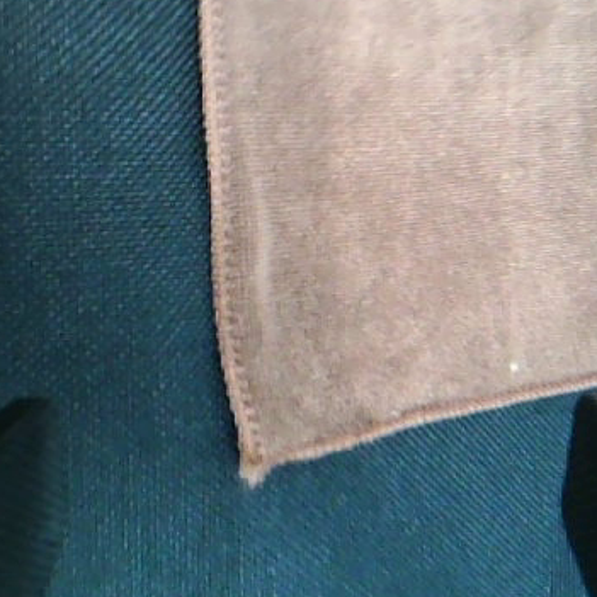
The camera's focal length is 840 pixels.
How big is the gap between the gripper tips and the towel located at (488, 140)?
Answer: 12.9 cm in a straight line.
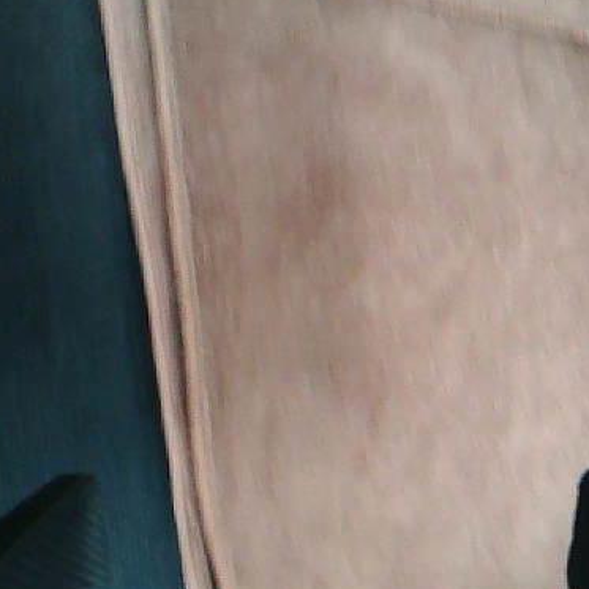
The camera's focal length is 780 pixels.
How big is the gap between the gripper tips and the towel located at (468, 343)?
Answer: 11.1 cm in a straight line.
